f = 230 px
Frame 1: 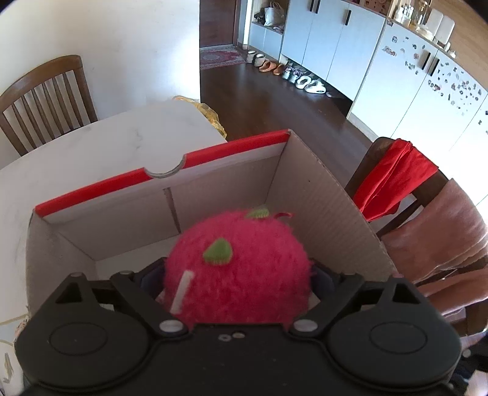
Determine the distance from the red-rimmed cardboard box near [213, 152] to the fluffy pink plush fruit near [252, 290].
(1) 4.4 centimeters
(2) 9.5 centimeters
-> 2
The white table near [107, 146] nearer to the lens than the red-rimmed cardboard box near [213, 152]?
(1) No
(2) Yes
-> 1
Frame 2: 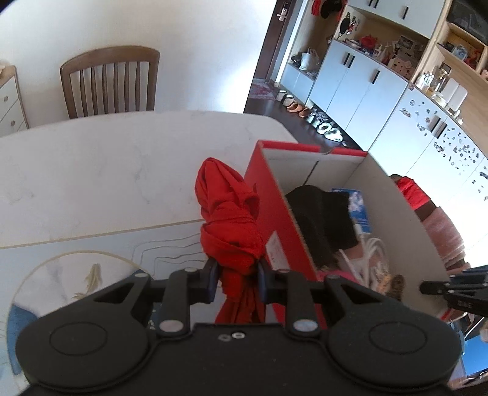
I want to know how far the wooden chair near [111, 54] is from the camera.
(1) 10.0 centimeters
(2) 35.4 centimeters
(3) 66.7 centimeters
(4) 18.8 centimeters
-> 3
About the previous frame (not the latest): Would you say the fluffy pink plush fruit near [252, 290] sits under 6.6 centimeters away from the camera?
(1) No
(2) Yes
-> 1
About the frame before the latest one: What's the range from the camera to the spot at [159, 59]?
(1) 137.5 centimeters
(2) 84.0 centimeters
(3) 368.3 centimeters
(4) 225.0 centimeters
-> 2
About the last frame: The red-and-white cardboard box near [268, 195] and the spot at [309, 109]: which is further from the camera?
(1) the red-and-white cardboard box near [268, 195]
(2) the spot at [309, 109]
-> 2
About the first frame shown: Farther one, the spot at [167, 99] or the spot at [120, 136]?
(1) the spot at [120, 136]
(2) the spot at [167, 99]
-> 2
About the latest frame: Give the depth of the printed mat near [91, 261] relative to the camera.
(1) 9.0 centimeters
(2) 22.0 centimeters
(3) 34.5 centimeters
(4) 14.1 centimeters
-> 2
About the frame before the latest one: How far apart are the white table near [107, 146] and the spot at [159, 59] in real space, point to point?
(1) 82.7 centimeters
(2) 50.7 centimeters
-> 1
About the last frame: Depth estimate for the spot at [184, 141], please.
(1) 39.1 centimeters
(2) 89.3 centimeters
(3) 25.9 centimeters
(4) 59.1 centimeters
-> 1
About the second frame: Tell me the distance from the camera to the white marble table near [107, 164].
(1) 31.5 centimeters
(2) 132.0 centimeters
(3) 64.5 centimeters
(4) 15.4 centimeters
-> 1
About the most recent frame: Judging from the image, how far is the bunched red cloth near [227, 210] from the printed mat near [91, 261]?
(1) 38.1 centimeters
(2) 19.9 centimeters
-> 2
